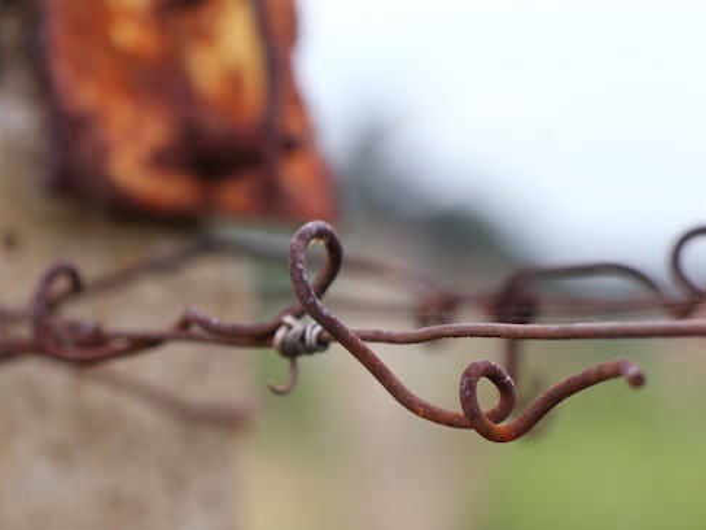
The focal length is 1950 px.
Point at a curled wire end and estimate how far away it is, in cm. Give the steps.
Location: (538, 402)
Endpoints: (463, 409), (641, 371)
Span in pixels = √((641 − 463)² + (409 − 371)²) = 182 px
Physical span ≈ 2.4 cm
Depth = focal length × physical span / span in pixels = 1950 × 2.4 / 182 = 25.7 cm
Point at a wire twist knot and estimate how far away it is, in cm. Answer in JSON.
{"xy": [299, 338], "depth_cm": 29.9}
